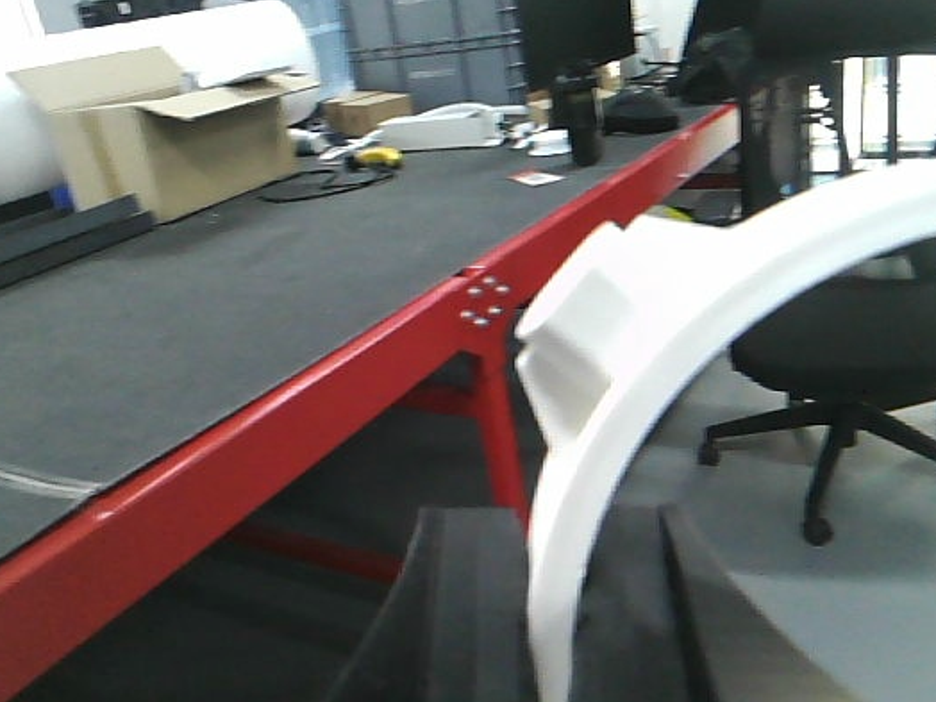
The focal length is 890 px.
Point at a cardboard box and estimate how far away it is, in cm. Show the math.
Location: (152, 142)
Endpoints: (48, 117), (293, 155)
Span in pixels = sqrt((293 - 48)^2 + (155 - 117)^2) = 248 px
Physical span: about 50.7 cm
Depth = focal length * physical span / span in pixels = 890 * 50.7 / 248 = 181.9 cm
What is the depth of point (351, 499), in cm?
208.7
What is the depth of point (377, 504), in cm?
204.6
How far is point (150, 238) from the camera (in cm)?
176.8
